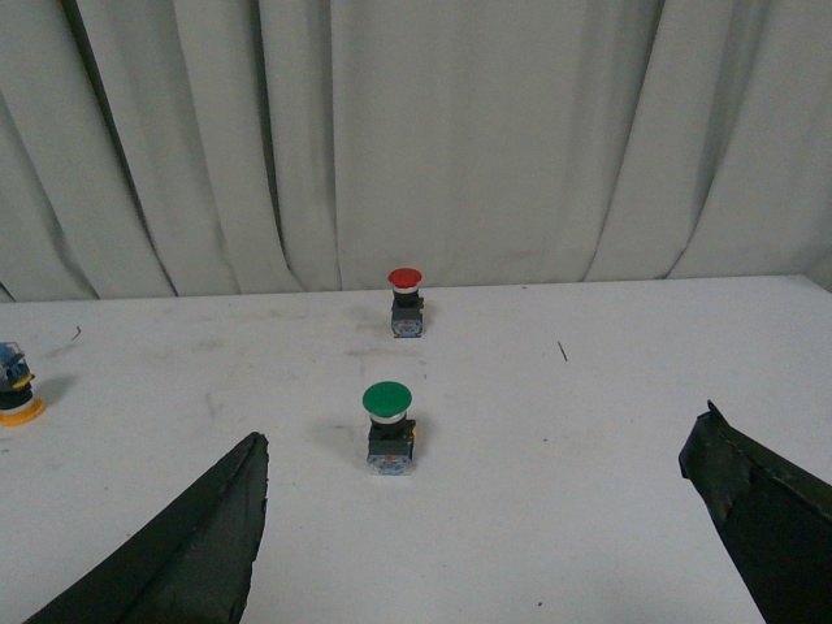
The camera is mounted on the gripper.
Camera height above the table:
0.336 meters
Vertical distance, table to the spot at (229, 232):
0.102 meters
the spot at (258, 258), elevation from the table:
0.062 meters
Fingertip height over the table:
0.264 meters
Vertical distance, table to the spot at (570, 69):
0.272 meters
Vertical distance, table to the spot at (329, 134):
0.212 meters
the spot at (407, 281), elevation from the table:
0.072 meters
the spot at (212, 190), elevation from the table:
0.158 meters
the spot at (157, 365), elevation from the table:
0.000 meters
